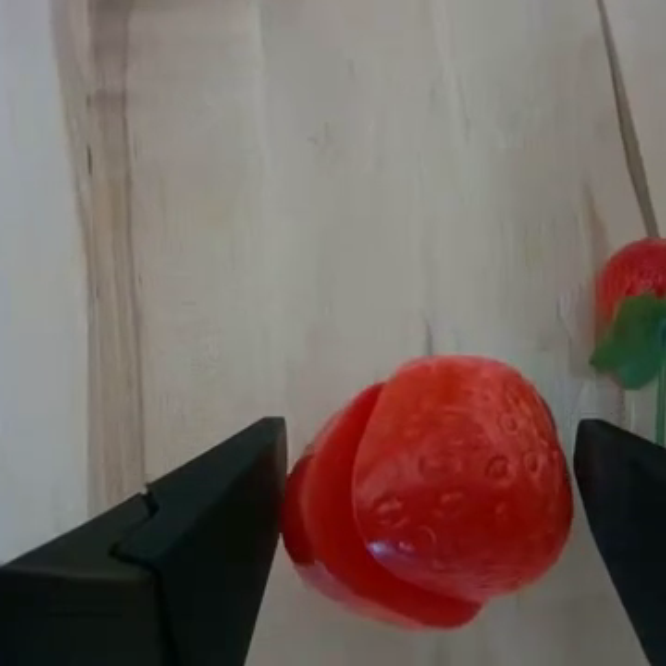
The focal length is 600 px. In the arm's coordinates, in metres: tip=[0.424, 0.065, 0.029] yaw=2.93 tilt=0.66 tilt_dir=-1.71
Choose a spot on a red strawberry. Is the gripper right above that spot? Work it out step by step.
Red strawberry: at (430, 489)
Going straight down, the gripper lands at: (434, 443)
Offset right in the image ≈ -0.002 m
Offset up in the image ≈ -0.010 m
Image right, in the arm's axes = (cos(yaw), sin(yaw)) = (cos(2.93), sin(2.93)) = (-0.978, 0.210)
Image up, in the arm's axes = (-sin(yaw), cos(yaw)) = (-0.210, -0.978)
Move = offset right × image right + offset up × image up = -0.002 × (-0.978, 0.210) + (-0.010) × (-0.210, -0.978) = (0.004, 0.009) m
Target = tip + move = (0.424, 0.065) + (0.004, 0.009) = (0.428, 0.074) m
Length of the move = √(0.004² + 0.009²) = 0.010 m
Lined up (within 0.02 m)? 0.010 < 0.02, so yes
